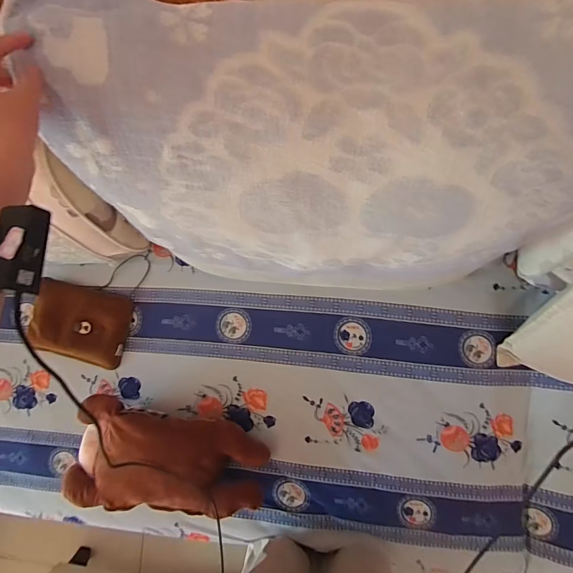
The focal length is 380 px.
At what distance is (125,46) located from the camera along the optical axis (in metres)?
0.394

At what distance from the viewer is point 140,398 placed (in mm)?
941

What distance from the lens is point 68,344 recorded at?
910 millimetres

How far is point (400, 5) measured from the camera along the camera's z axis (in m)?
0.375

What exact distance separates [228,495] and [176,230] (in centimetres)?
60.0

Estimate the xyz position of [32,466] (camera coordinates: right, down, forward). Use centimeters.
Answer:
(-64.6, 45.6, 97.1)

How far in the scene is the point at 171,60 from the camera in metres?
0.394

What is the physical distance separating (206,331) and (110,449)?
1.043 feet

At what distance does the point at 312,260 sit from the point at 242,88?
280 millimetres

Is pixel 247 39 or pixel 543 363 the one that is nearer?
pixel 247 39

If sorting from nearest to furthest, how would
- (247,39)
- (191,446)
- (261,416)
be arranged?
(247,39) < (191,446) < (261,416)

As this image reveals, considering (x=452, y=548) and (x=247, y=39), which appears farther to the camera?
(x=452, y=548)

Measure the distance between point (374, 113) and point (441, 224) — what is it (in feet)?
0.588

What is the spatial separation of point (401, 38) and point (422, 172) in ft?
0.434

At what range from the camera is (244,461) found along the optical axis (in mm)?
852

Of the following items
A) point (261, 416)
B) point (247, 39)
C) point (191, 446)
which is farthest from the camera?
point (261, 416)

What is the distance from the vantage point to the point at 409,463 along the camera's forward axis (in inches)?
33.40

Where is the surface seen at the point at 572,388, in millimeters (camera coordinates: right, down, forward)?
(620, 222, 830)

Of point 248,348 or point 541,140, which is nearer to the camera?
point 541,140

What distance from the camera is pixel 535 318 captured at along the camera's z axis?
69.7 cm

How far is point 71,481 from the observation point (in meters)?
0.825

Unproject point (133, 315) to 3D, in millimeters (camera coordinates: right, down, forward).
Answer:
(-382, 71, 952)

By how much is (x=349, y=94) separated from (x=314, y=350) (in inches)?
23.66
